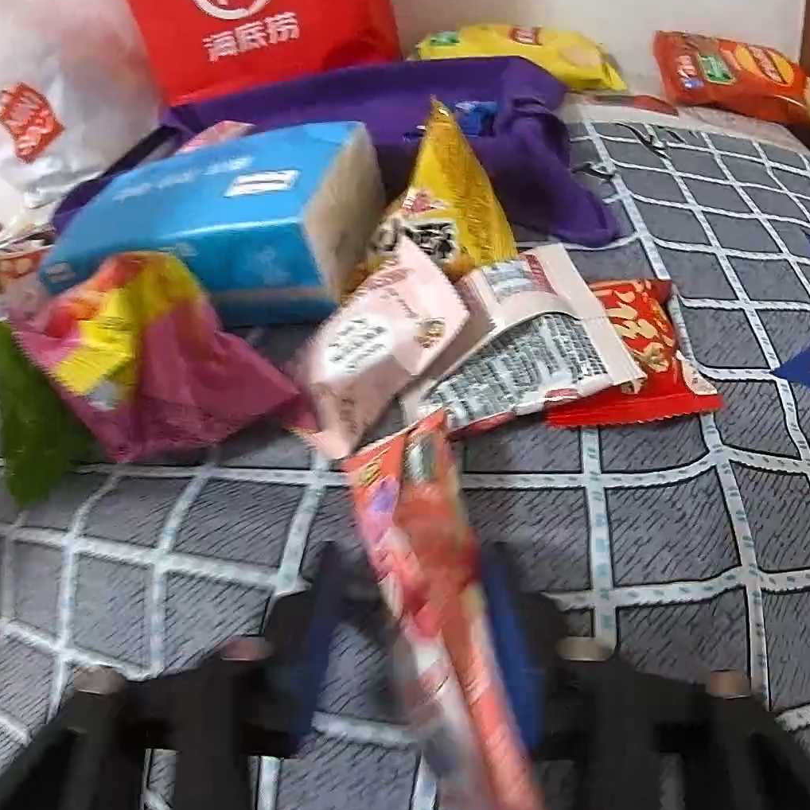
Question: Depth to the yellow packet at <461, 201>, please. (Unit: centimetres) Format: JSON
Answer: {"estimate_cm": 16.2}

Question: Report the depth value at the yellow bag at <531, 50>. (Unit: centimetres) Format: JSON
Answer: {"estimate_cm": 31.7}

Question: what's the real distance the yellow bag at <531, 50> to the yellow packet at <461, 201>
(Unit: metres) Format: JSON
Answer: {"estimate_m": 0.299}

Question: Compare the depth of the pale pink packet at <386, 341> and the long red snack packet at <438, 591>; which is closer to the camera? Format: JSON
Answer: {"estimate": "long red snack packet"}

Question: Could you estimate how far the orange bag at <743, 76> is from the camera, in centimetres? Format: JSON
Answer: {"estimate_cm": 28.2}

